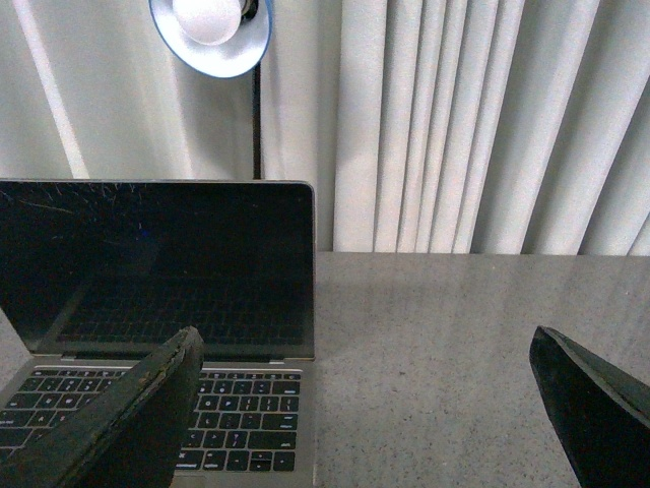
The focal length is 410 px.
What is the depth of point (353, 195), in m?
0.58
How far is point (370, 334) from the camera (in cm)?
47.5
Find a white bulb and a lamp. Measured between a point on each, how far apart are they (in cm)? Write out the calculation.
White bulb: pixel (208, 15), depth ~ 35.1 cm
Lamp: pixel (210, 36), depth ~ 35.9 cm
Offset in the image plane ~ 1.3 cm
Depth offset = 35.9 - 35.1 = 0.8 cm
Total distance = sqrt(offset in the image plane**2 + depth offset**2) = sqrt(1.3**2 + 0.8**2) = 1.5 cm
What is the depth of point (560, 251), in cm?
64.3
